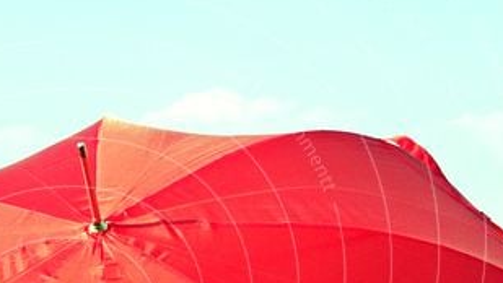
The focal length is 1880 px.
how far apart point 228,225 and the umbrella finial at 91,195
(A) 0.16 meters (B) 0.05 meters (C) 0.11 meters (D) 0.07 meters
A
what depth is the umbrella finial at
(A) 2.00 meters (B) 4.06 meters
A
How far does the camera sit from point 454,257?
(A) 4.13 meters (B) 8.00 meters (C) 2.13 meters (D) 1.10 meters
C
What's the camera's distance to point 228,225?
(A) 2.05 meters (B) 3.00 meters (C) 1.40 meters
A
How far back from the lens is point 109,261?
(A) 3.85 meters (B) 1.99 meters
B
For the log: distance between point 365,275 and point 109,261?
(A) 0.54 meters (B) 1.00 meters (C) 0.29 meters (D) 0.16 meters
C
